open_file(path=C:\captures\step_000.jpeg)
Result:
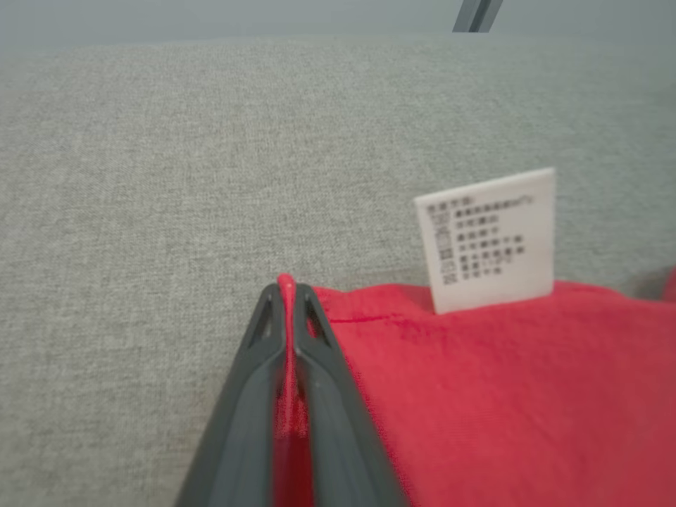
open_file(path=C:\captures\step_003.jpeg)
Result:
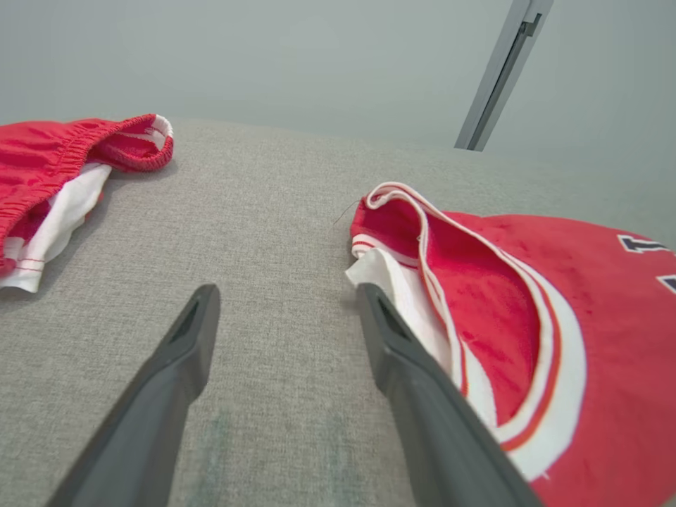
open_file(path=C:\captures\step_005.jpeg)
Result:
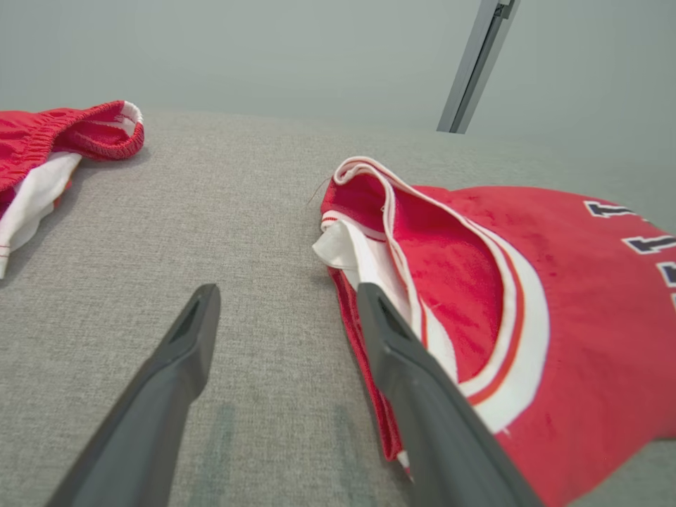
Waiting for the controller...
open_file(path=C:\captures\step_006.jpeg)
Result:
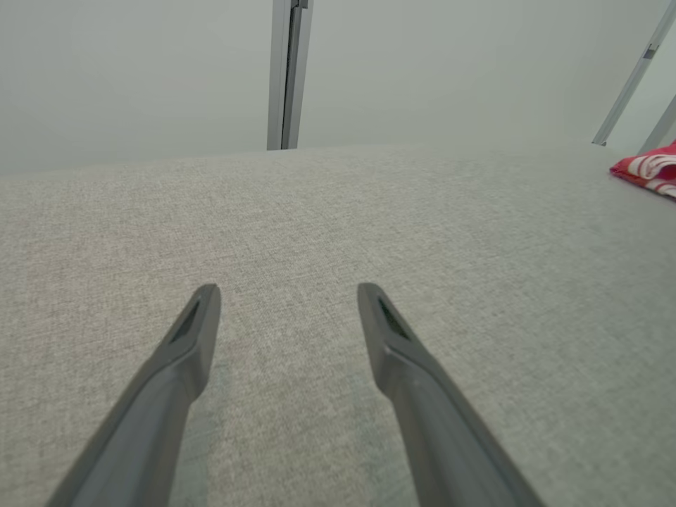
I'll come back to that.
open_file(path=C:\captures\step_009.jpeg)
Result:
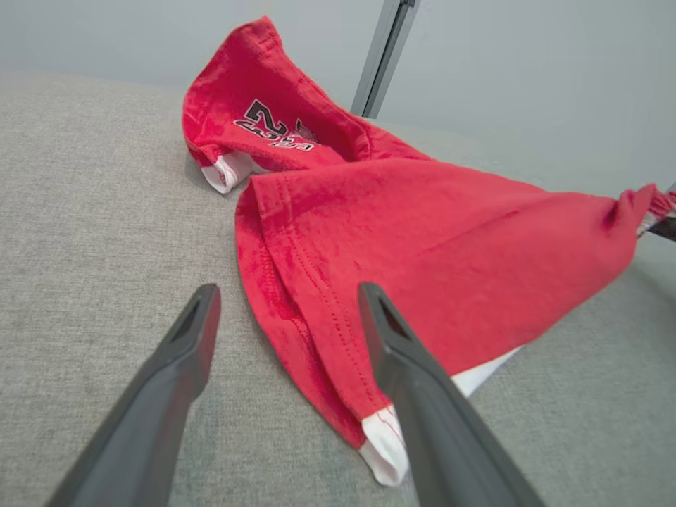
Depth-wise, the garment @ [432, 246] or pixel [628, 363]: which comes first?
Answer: the garment @ [432, 246]
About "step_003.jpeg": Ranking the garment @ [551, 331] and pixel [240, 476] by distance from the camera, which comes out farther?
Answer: the garment @ [551, 331]
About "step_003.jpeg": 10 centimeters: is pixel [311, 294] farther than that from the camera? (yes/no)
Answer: yes
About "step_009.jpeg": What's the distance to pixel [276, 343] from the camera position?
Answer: about 14.8 centimeters
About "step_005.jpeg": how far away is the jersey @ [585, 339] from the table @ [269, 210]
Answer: about 17.7 centimeters
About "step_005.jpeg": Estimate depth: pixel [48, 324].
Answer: about 14.7 centimeters
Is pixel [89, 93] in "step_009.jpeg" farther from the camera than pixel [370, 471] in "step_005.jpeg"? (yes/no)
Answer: yes
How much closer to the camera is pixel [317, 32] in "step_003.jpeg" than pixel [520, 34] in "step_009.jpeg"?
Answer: 12.1 centimeters
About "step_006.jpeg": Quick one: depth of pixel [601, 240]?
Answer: about 24.7 centimeters
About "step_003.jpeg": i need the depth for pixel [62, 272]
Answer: about 17.6 centimeters
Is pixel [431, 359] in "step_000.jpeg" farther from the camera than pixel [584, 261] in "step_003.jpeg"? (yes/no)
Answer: no
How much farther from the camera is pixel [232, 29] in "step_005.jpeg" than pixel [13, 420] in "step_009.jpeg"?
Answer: 43.5 centimeters
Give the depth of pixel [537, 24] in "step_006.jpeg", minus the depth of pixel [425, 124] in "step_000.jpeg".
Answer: 55.5 centimeters
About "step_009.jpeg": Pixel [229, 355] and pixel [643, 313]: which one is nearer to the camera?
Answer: pixel [229, 355]
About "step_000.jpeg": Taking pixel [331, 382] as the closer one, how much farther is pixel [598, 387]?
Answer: about 2.4 centimeters
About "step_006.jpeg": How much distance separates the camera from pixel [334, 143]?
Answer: about 66.5 centimeters
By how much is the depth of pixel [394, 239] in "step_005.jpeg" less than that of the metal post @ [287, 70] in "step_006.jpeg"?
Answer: 36.1 centimeters
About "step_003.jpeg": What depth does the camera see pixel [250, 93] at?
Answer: about 60.3 centimeters
